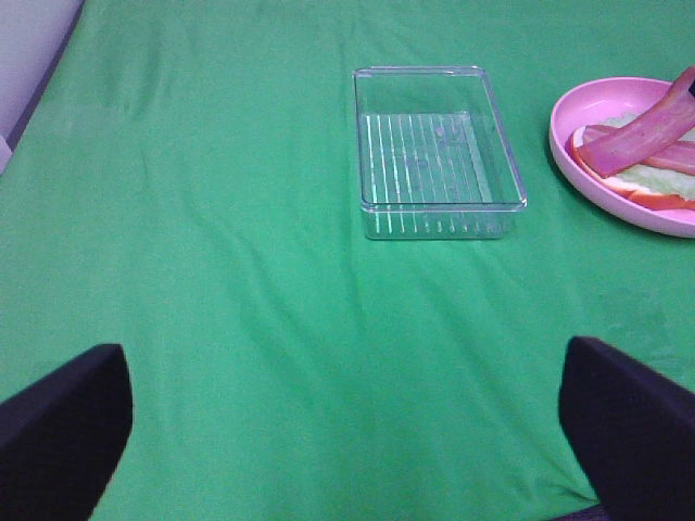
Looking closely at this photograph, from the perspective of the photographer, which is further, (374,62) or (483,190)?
(374,62)

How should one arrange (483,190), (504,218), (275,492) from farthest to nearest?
(483,190) > (504,218) > (275,492)

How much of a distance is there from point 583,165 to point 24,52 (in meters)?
0.58

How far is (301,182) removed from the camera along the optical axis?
0.50m

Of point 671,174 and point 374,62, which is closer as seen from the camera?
point 671,174

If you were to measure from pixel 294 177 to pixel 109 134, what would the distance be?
0.637ft

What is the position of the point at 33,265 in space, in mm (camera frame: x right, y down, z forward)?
(-250, 23, 432)

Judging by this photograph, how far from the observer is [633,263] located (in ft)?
1.48

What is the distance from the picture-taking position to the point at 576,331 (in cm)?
40.7

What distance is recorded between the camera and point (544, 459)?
1.137 feet

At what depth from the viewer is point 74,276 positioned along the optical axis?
427mm

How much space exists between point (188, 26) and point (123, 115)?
0.589ft

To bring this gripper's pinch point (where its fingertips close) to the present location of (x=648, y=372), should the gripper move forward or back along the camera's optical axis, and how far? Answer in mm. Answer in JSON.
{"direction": "back", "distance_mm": 21}

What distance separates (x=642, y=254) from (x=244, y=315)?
1.095ft

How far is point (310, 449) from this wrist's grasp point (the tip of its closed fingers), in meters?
0.25

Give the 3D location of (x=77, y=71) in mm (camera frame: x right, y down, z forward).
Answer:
(-297, -184, 601)

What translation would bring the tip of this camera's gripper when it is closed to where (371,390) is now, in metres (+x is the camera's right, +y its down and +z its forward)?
(0.018, 0.075, 0.252)

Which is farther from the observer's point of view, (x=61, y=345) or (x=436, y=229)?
(x=436, y=229)

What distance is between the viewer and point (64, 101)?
565mm

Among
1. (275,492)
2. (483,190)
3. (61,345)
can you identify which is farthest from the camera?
(483,190)

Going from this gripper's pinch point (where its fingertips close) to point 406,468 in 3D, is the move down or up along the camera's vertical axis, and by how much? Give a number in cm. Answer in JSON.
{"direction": "down", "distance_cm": 11.5}

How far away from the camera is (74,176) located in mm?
496

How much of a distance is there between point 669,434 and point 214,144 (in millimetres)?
494

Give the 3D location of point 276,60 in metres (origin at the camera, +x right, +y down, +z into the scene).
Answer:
(-0.080, -0.205, 0.626)

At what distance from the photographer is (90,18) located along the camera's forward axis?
670mm

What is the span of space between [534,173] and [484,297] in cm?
16.1

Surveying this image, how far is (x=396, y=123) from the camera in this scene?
0.56 meters
